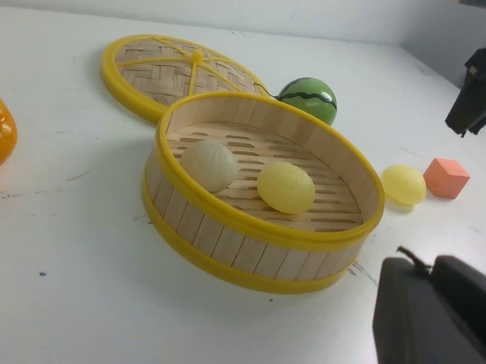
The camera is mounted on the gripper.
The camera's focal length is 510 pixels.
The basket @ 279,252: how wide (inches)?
7.8 in

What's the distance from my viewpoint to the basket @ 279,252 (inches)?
15.6 in

